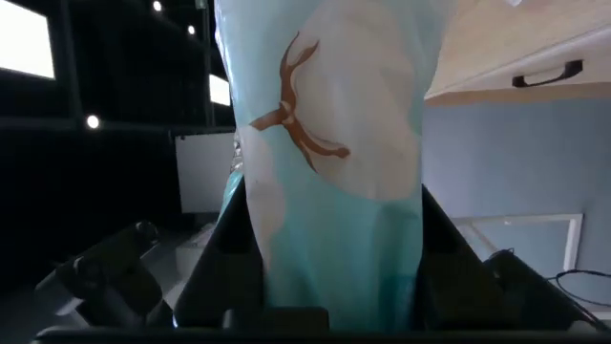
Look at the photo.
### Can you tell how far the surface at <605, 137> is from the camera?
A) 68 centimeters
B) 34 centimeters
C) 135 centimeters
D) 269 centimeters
C) 135 centimeters

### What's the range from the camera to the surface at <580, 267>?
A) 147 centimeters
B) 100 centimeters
A) 147 centimeters

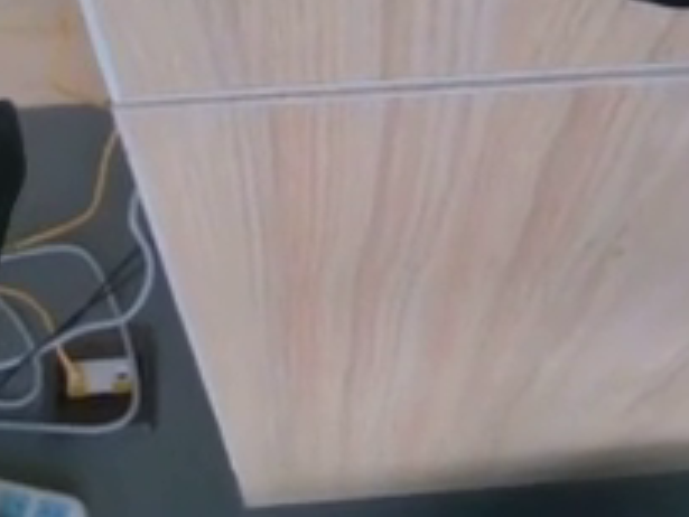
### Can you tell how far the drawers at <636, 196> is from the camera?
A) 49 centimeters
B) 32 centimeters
A) 49 centimeters

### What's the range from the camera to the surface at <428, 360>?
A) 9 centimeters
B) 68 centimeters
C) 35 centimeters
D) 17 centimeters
B) 68 centimeters

